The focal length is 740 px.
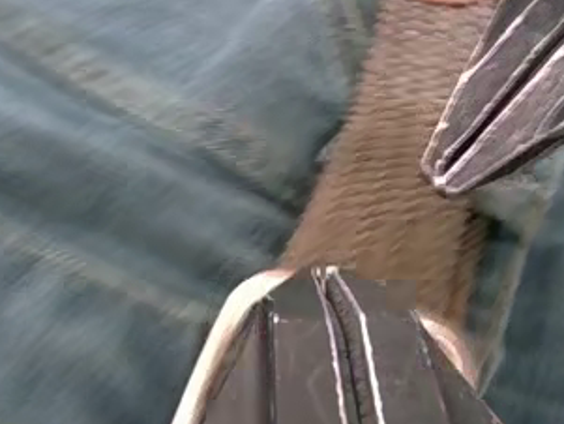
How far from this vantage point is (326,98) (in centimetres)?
19.1

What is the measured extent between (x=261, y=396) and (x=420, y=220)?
0.291ft

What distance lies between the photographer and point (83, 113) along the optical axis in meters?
0.17

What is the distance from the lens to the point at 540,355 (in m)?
0.15

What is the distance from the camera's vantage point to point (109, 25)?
0.20m

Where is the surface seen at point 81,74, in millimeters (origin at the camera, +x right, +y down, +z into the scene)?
(-50, -34, 181)

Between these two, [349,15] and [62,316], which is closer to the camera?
[62,316]

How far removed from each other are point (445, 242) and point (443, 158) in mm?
28

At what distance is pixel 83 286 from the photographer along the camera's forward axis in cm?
13.2

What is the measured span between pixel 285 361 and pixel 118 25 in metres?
0.15

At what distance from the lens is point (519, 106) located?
0.397 ft

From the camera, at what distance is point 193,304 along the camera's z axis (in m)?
0.14

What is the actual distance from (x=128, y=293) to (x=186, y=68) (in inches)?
3.10

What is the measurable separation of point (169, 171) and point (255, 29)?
0.07m

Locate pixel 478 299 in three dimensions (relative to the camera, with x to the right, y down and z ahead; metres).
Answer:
(0.041, 0.018, 0.152)

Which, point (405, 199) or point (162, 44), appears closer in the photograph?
point (405, 199)

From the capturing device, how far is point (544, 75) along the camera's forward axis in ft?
0.40

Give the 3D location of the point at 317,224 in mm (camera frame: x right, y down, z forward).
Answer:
(7, 2, 147)

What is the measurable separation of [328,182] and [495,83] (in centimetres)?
4.5

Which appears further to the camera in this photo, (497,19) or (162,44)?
(162,44)

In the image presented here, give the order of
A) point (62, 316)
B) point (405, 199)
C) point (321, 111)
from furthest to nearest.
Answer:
1. point (321, 111)
2. point (405, 199)
3. point (62, 316)

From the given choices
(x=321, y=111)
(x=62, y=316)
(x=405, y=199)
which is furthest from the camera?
(x=321, y=111)

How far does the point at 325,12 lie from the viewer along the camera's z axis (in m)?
0.22
